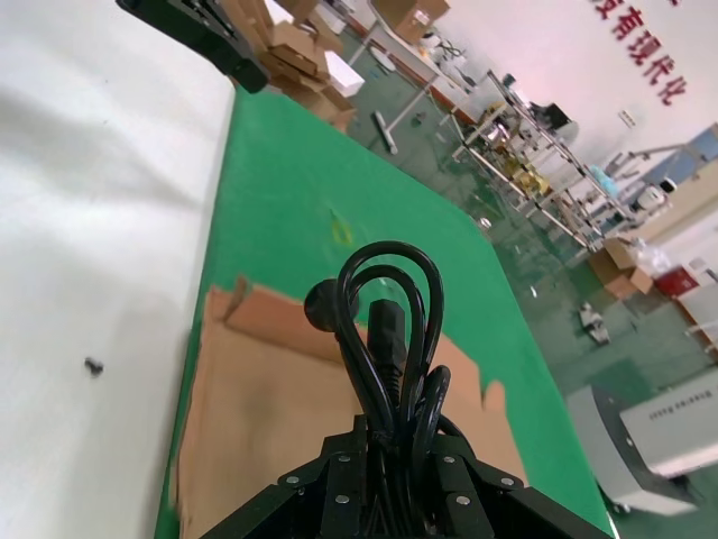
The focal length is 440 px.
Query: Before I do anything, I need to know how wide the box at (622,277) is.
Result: Around 0.39 m
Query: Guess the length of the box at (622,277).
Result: Around 0.60 m
